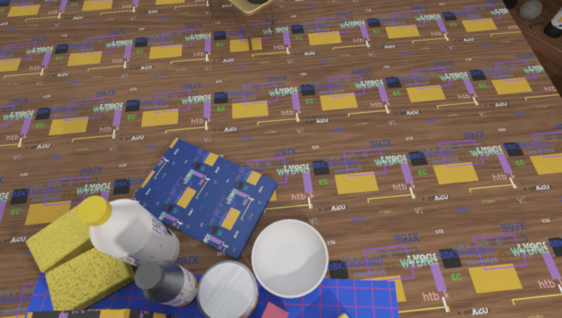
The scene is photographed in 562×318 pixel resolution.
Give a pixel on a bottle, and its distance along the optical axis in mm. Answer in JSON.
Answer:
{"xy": [127, 231], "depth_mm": 382}

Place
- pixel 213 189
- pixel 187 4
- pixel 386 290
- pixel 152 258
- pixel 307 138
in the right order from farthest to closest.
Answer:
pixel 187 4 > pixel 307 138 > pixel 213 189 > pixel 386 290 > pixel 152 258

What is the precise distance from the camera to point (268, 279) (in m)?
0.491

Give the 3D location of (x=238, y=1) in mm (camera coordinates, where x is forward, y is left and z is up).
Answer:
(638, 81, 303)

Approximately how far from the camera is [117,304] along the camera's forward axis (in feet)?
1.612

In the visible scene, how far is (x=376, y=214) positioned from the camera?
0.547m

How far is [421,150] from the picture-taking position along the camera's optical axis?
601 mm

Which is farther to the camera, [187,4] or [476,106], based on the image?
[187,4]

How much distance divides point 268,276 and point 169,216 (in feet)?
0.619

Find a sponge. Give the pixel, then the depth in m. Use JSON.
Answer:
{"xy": [87, 280], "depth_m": 0.476}

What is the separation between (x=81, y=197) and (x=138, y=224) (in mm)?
249

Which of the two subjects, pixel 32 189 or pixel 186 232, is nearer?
pixel 186 232

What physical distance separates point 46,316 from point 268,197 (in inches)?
12.69

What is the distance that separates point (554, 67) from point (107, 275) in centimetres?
178.3

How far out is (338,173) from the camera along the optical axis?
0.583 metres

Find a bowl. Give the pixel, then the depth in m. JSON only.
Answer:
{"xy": [289, 258], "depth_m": 0.513}

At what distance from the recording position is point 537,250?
516 millimetres

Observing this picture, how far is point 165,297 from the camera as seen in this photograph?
1.299 feet

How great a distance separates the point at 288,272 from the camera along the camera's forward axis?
1.652ft

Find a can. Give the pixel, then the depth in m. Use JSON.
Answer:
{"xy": [227, 291], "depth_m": 0.464}

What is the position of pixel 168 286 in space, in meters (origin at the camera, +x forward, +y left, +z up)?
(0.391, 0.133, -0.150)
